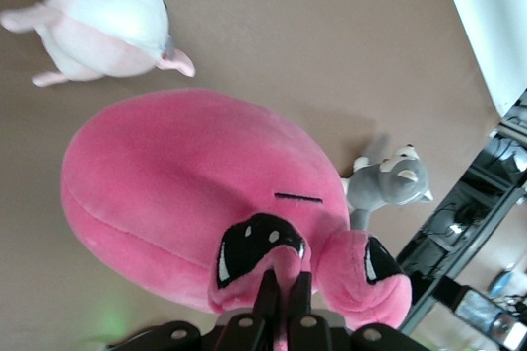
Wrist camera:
estimated depth of the toy (centimeters): 19
estimated width of the toy (centimeters): 18
